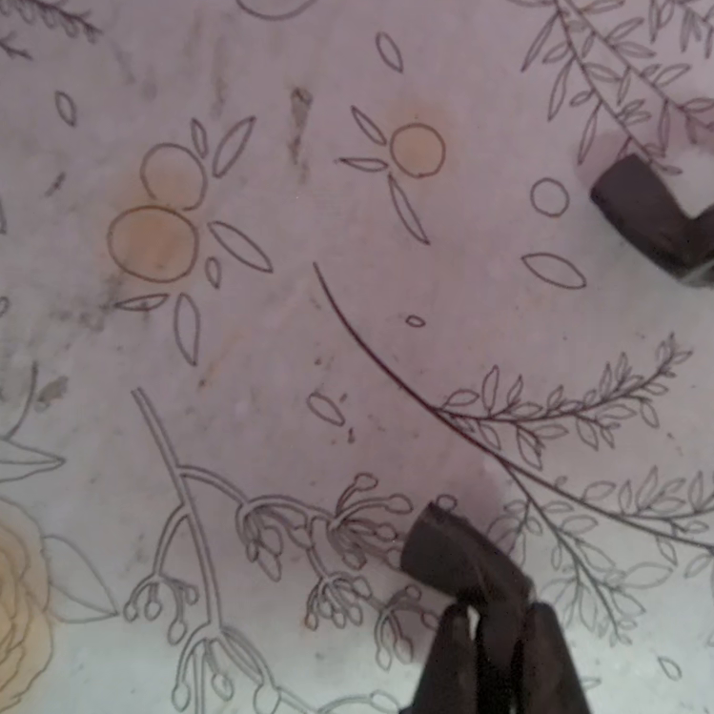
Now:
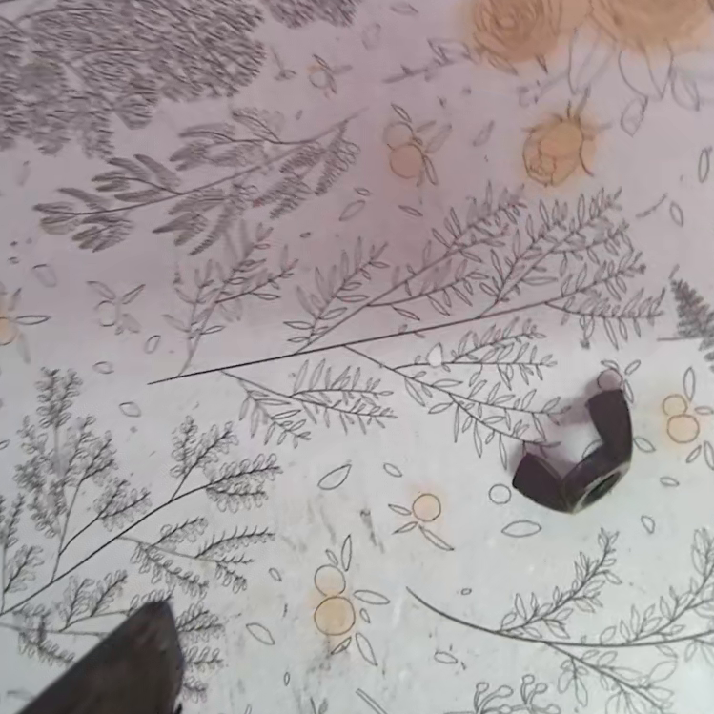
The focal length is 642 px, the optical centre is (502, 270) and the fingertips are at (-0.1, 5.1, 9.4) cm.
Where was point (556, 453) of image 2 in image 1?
[673, 183]
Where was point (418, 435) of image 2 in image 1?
[465, 19]
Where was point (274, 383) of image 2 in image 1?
out of view
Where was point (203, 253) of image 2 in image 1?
out of view
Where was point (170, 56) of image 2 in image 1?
out of view
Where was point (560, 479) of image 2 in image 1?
[685, 217]
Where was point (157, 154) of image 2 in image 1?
out of view
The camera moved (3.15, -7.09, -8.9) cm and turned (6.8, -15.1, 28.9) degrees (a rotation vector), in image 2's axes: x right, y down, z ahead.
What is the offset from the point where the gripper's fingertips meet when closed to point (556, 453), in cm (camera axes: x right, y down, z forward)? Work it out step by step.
Same point in image 1: (673, 183)
Lens distortion: small
Without the rotation = (673, 183) rotated by (-6.8, 15.1, -28.9) degrees = (807, 130)
Shift in y = 130 - 453 = -323 px
Pixels from centre = 130 - 270 = -140 px
Depth = (focal length * move down - pixels from centre * move ahead) / shift = (642 * (-7.09) - (-140) * (-8.9)) / (-323) = (-4551.78 - 1246) / (-323) = -5797.78 / (-323) = 17.9 cm
Right of the camera: about 1.5 cm
Down from the camera: about 4.8 cm
From the fingertips = (right, down, depth) - fingertips = (1.5, 4.8, 17.9) - (-0.1, 5.1, 9.4) = (1.6, -0.3, 8.5) cm
Between the fingers? no
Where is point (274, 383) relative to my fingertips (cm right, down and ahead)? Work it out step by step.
Same point in image 1: out of view, so can't triangulate
Estimated depth: about 19.9 cm
Right of the camera: about -7.1 cm
Down from the camera: about 3.3 cm
From the fingertips = (right, down, depth) - fingertips = (-7.1, 3.3, 19.9) - (-0.1, 5.1, 9.4) = (-7.0, -1.8, 10.5) cm
Between the fingers? no
